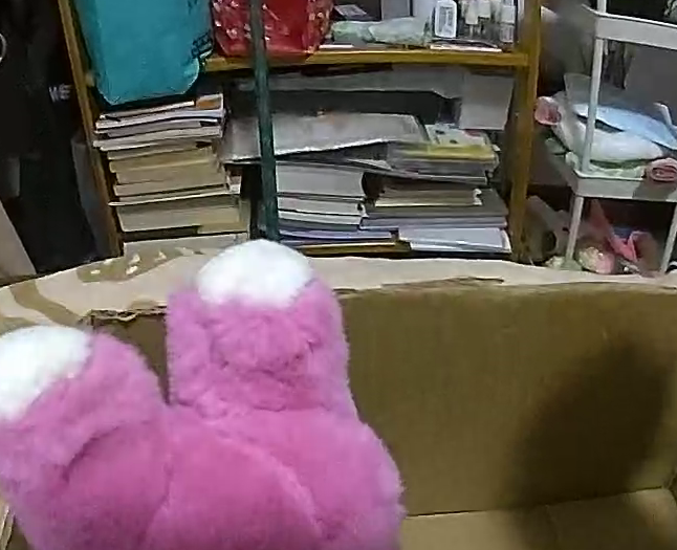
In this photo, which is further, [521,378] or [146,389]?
[521,378]

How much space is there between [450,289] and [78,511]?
0.450 ft

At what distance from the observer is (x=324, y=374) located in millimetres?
96

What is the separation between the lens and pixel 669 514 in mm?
242

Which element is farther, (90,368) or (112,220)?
(112,220)

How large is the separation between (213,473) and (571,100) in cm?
93.5

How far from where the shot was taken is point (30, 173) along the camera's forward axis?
0.953 metres

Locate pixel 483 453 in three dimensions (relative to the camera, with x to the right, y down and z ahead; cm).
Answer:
(5.5, 6.3, 22.9)

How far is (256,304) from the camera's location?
0.309 feet

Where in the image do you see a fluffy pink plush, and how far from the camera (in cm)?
(203, 507), 7.9 cm

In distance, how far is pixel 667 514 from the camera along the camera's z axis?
0.242 m

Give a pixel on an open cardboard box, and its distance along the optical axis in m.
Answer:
(549, 360), 0.209 m

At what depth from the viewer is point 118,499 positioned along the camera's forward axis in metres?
0.075

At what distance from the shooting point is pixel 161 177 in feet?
3.136

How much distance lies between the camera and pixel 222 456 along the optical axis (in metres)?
0.084

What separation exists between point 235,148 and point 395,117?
0.857 feet

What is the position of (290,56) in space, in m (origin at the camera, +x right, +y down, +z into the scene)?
(-0.059, -0.314, 0.889)

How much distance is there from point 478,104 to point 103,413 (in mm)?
1035

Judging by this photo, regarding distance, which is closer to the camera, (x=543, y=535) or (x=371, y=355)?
(x=371, y=355)
